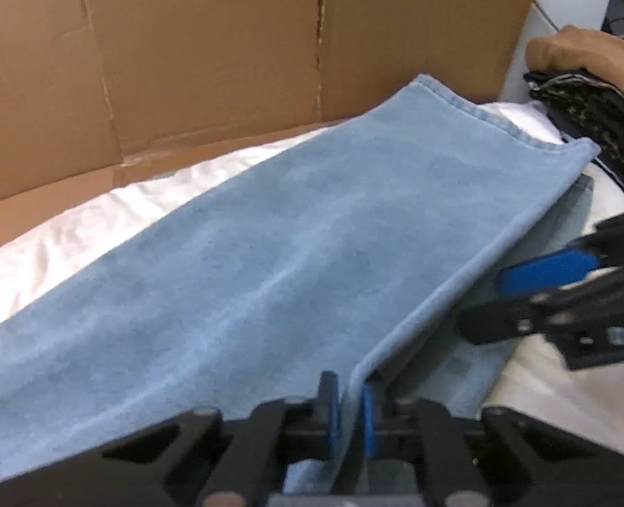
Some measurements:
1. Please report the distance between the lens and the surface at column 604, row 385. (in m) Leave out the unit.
0.173
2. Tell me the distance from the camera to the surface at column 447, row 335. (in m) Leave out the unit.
0.194
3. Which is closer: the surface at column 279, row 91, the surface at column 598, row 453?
surface at column 598, row 453
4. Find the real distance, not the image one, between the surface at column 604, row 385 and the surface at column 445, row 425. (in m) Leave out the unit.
0.162
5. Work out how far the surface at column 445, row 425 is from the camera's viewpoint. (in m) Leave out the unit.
0.081
